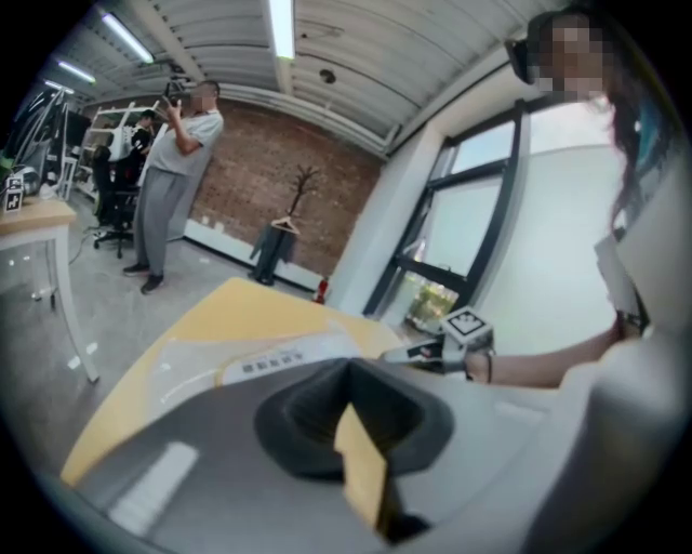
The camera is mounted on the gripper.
distance camera the surface at (256, 291)
[1] 0.31 m [2] 0.47 m
[2] 0.47 m
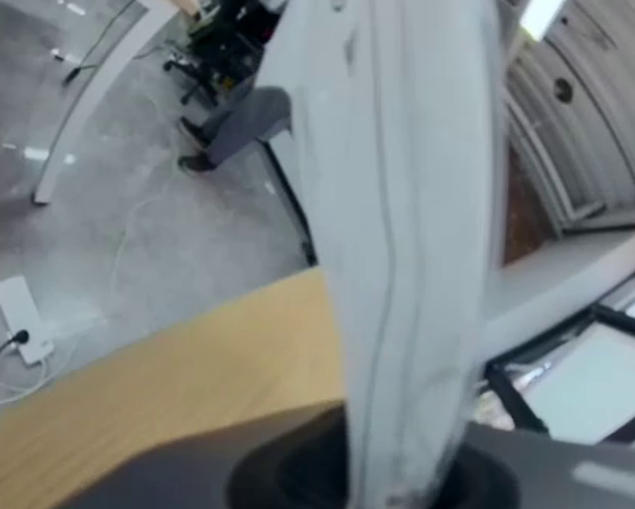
distance camera the surface at (192, 210)
[1] 1.31 m [2] 0.62 m [3] 2.74 m
[1] 1.31 m
